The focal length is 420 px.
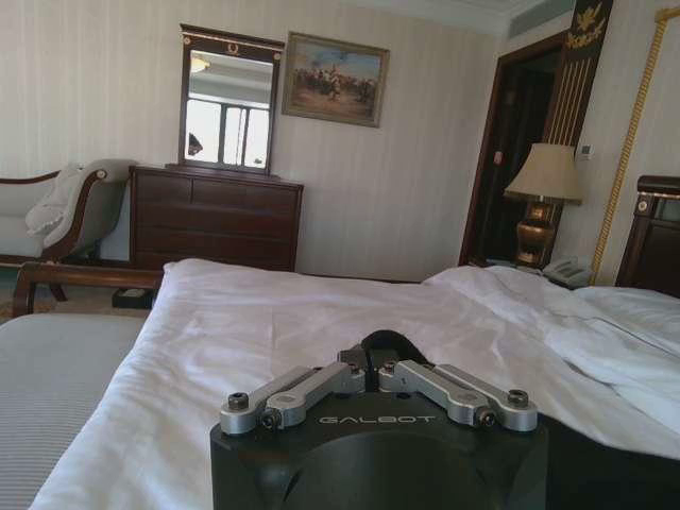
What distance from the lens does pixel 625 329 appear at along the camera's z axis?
3.689 feet

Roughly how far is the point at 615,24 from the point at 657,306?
67.20 inches

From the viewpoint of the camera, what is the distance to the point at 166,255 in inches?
115.62

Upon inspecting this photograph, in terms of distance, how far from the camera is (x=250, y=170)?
130.64 inches

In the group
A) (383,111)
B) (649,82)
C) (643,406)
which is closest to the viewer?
(643,406)

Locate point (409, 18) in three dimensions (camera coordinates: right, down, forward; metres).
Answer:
(0.541, -1.926, 3.309)

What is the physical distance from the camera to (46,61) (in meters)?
2.922

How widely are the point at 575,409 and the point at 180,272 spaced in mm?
1218

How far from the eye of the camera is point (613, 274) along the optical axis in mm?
2199

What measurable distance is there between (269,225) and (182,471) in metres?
2.532

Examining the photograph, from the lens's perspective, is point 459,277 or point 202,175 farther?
point 202,175

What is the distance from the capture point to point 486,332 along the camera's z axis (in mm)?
1217

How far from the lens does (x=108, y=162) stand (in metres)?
2.565

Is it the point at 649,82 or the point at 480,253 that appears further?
the point at 480,253

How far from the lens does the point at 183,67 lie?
9.946 ft

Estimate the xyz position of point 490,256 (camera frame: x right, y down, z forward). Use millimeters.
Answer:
(1303, -32, 3658)

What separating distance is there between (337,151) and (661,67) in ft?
7.029

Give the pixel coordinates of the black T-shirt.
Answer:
(385, 342)
